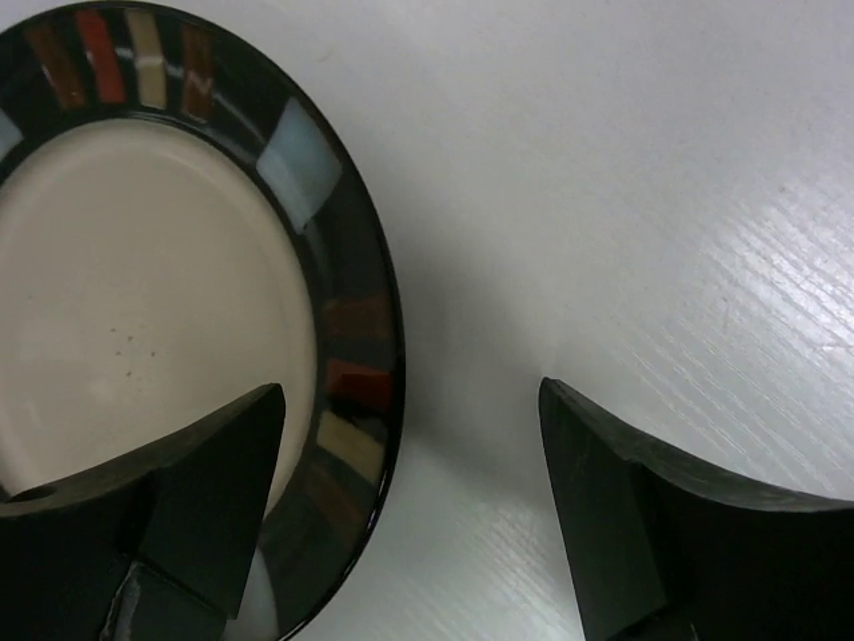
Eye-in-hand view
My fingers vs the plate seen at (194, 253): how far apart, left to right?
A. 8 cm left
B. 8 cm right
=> A
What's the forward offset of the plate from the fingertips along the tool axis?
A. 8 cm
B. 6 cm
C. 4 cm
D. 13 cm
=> B
